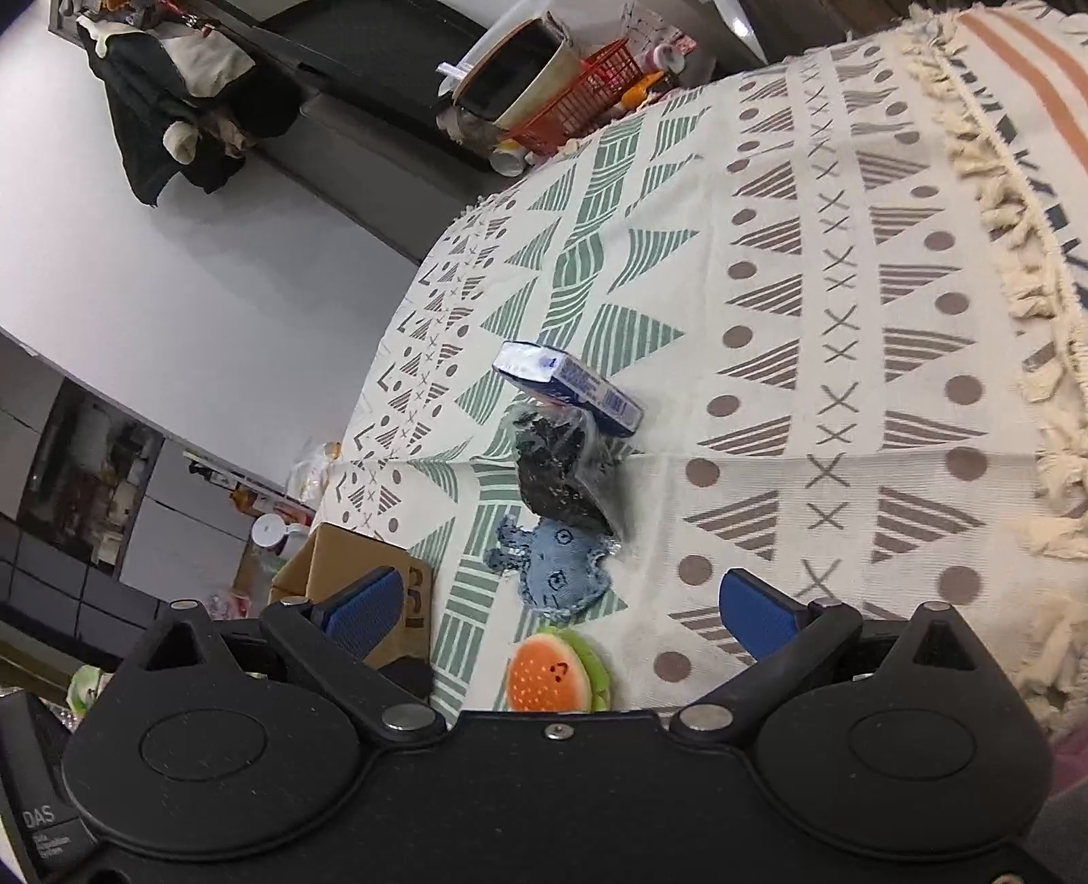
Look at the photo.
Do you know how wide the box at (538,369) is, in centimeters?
2.1 centimeters

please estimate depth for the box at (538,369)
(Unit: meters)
0.235 meters

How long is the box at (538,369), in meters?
0.084 meters

